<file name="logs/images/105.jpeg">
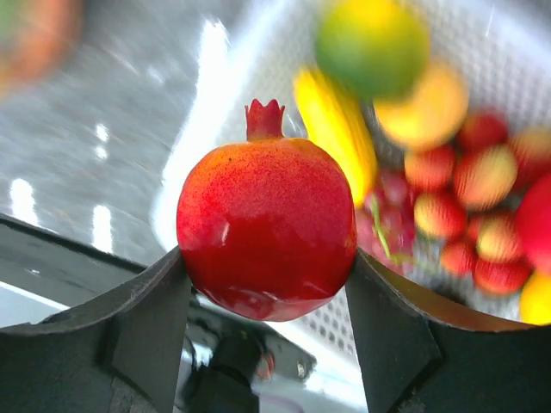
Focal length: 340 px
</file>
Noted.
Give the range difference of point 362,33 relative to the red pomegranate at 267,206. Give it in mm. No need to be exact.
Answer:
80
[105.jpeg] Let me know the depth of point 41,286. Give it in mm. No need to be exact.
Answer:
513
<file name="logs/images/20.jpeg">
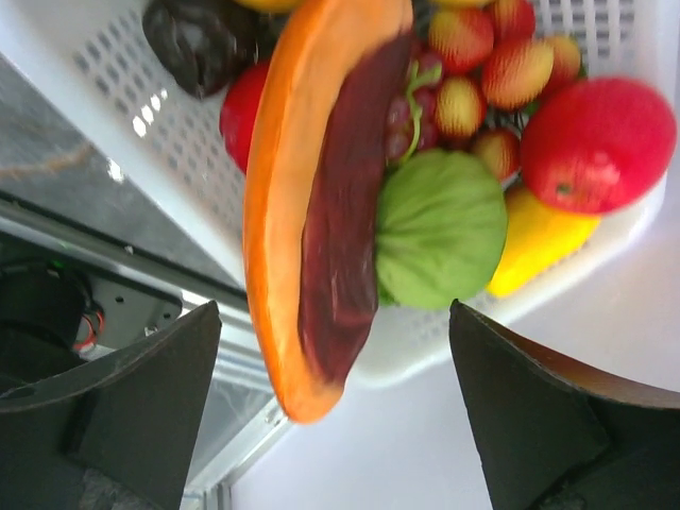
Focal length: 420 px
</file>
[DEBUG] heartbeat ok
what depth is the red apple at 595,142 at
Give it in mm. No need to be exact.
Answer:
220
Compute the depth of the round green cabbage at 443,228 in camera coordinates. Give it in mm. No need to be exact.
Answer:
224
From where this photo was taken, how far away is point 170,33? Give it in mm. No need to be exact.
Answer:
195
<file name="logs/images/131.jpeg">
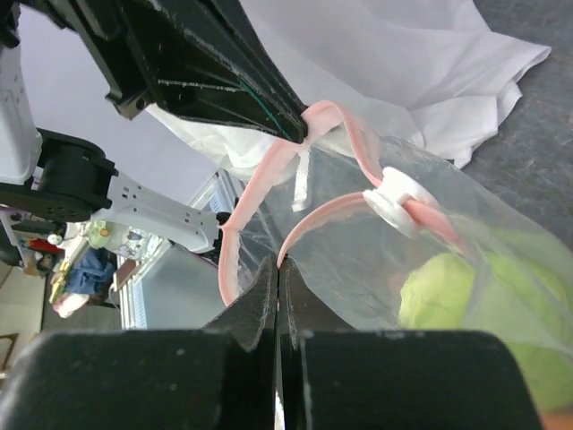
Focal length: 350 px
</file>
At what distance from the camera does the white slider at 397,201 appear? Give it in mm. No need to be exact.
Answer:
147
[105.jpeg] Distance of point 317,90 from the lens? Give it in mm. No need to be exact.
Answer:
250
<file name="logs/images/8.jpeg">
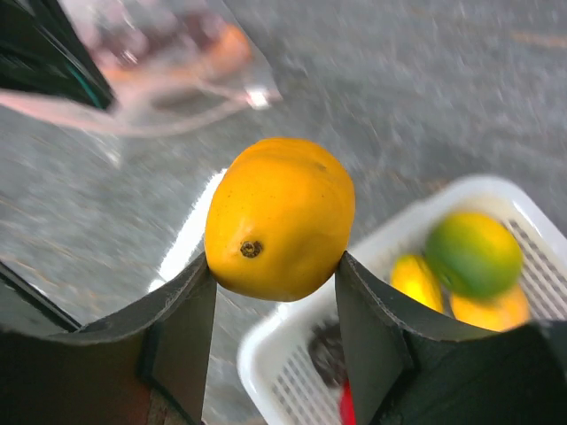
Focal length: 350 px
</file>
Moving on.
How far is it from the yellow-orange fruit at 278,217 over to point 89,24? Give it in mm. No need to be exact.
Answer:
448
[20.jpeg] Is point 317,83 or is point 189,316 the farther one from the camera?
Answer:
point 317,83
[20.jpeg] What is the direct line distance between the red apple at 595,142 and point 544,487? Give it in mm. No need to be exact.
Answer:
199
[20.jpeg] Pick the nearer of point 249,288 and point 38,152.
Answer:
point 249,288
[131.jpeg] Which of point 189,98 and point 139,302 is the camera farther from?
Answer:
point 139,302
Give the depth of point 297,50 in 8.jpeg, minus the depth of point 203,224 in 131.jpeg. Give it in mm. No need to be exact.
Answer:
-191
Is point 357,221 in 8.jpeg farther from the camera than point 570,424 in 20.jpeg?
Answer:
Yes
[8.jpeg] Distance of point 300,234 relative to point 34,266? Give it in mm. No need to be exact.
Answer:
457
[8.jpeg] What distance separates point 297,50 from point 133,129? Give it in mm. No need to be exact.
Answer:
215
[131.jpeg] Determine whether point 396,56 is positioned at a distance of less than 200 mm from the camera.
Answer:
No
